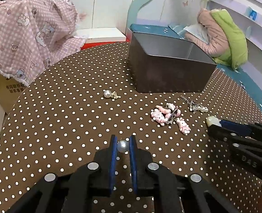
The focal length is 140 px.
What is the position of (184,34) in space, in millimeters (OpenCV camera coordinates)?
(609, -793, 1313)

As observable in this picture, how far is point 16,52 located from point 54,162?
709mm

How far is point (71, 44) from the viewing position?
0.987 m

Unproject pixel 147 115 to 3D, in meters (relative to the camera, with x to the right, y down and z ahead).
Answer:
(0.023, 0.013, 0.193)

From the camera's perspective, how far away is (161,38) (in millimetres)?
248

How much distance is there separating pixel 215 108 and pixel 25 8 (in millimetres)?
786

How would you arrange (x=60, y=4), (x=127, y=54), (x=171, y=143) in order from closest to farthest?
(x=171, y=143) < (x=127, y=54) < (x=60, y=4)

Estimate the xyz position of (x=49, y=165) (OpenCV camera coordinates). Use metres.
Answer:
(-0.086, 0.064, 0.121)

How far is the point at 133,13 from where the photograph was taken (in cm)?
125.0

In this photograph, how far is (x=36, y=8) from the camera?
444 mm

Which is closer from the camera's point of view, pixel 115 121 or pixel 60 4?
pixel 115 121

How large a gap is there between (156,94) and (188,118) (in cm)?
6.5

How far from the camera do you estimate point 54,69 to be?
22.9 centimetres

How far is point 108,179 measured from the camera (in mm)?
65

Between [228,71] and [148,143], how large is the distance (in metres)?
1.353

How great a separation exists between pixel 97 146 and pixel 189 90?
18.9 cm

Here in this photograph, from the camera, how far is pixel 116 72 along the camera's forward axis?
0.817 feet

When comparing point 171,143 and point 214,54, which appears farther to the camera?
point 214,54

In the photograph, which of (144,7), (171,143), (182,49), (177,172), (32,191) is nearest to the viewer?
(32,191)

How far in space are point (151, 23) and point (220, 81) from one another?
4.709 feet

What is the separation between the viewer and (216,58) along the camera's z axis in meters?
1.114

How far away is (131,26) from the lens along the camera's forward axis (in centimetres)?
131.6
